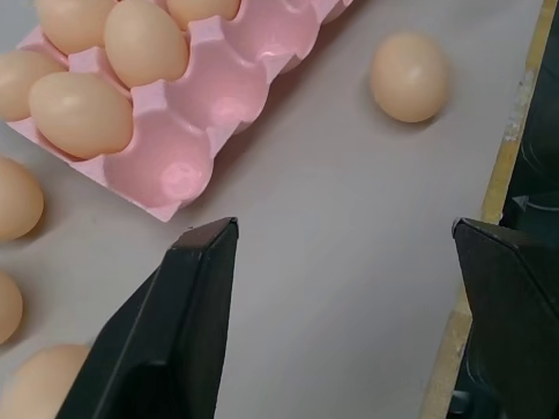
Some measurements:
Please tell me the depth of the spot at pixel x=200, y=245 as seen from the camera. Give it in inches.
approx. 3.2 inches
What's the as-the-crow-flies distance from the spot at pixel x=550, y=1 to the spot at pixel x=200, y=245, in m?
approx. 0.284 metres
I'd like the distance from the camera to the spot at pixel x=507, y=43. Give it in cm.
approx. 25.2 centimetres
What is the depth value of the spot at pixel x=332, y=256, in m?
approx. 0.212 metres
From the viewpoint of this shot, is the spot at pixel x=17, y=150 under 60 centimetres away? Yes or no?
yes
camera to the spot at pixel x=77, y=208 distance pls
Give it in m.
approx. 0.239 metres
